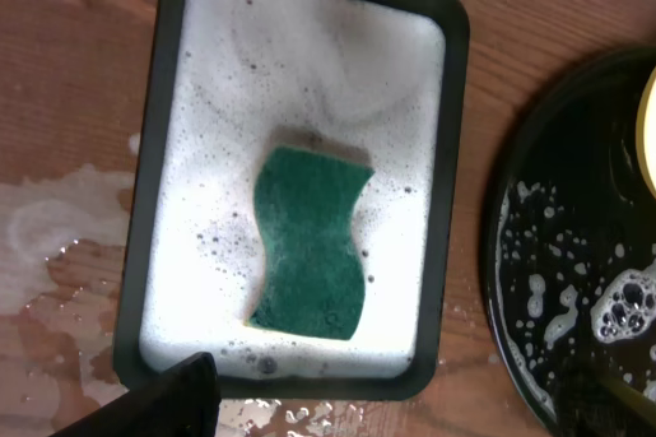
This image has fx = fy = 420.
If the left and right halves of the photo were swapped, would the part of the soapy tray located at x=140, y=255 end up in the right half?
yes

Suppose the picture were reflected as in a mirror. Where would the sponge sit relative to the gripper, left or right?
right

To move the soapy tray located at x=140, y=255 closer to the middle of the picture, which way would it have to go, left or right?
right

